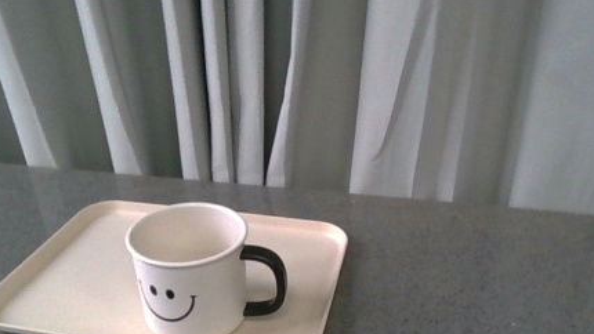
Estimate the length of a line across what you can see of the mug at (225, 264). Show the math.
Actual size ≈ 10.9 cm
Endpoints: (138, 287), (275, 252)
Size in pixels = sqrt((275 - 138)^2 + (287 - 252)^2) = 141 px
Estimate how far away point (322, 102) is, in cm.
65.6
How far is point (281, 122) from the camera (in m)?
0.65
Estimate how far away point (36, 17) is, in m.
0.67
